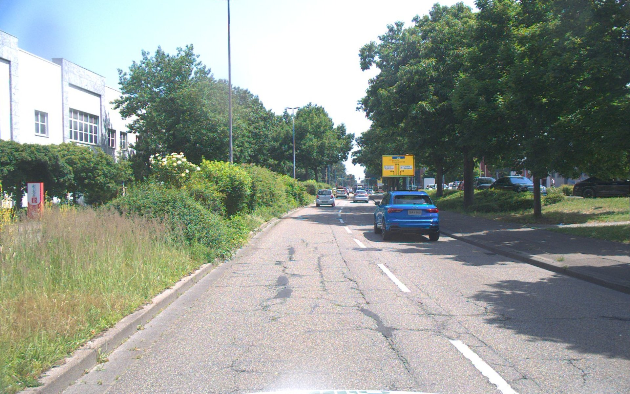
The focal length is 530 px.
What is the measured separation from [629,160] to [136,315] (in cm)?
1703

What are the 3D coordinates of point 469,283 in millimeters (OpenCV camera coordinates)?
(2547, 1452, 9040)

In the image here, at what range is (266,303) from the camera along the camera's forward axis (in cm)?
721

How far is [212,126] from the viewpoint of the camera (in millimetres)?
53142

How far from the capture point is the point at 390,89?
26697mm

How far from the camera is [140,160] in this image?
5498 centimetres

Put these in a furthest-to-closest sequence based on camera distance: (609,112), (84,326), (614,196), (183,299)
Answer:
(614,196), (609,112), (183,299), (84,326)

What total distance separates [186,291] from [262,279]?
1501mm

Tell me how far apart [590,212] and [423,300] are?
17.4 metres

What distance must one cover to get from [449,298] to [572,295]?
1.93m

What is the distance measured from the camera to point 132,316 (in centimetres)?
585

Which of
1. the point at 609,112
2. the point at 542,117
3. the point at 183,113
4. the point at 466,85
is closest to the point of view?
the point at 609,112

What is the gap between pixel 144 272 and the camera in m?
7.36

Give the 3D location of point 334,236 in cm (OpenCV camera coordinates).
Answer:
(47, 138, 1800)

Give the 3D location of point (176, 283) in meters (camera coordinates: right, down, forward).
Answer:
(-2.15, 1.27, 7.92)

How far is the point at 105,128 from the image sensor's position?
5748 centimetres

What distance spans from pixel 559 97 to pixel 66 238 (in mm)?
14923

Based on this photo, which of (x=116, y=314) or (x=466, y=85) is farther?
(x=466, y=85)

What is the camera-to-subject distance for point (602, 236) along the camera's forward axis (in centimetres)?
1462

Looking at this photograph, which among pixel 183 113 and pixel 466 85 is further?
pixel 183 113

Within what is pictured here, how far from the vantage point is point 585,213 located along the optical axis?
74.4 ft

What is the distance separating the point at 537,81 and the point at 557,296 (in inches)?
383
